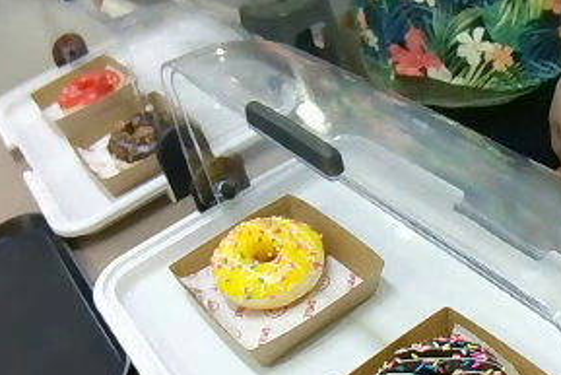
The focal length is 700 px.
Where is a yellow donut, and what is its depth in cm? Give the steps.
Position in the image: (270, 259)
Edges: (212, 264), (323, 264)
Apparent span = 323 - 212 = 111 px
True span ≈ 9.3 cm
Depth = focal length · true span / apparent span = 700 · 9.3 / 111 = 58.6 cm
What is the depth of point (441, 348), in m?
0.459
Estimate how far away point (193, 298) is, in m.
0.568
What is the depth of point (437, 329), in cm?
49.2
